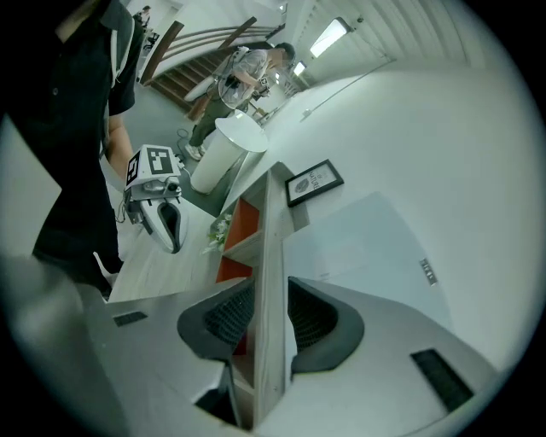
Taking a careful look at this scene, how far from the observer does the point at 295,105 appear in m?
1.874

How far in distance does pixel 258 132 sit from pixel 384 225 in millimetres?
1600

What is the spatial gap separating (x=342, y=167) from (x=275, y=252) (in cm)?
37.5

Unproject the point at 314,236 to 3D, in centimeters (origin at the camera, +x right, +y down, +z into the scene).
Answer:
(8.7, 4.5, 25.9)

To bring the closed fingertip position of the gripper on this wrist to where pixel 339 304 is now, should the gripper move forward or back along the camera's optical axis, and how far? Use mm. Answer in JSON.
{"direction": "back", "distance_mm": 47}

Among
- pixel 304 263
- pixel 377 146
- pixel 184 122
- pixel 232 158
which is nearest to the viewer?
pixel 304 263

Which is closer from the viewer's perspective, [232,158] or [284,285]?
[284,285]

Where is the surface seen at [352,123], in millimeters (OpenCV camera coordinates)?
(393, -453, 493)

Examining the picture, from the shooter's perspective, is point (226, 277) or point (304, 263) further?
point (226, 277)

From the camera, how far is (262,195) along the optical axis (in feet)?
2.013

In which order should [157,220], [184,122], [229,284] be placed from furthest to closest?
1. [184,122]
2. [157,220]
3. [229,284]

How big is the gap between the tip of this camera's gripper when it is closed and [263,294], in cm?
13.4

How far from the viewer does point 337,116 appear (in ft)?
2.087

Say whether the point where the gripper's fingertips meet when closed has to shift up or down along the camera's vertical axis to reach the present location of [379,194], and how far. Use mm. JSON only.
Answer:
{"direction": "up", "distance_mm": 93}

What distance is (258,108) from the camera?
404.1 centimetres

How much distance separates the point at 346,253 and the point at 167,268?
2.419ft

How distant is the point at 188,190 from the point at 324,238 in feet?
4.580

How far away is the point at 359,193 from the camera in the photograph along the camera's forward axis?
0.318 metres

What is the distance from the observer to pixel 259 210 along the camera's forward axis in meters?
0.667

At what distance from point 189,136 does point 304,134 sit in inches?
64.85

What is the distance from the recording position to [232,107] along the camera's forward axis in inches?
42.55

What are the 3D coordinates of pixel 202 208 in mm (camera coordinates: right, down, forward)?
(-727, -69, 1236)

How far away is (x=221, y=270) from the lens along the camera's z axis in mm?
384

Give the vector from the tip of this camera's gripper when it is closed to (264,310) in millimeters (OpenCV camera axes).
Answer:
(-7, 109, 84)

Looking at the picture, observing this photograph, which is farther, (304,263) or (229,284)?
(304,263)

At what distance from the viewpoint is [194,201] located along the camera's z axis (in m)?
1.199

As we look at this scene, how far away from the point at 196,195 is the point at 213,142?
58.1cm
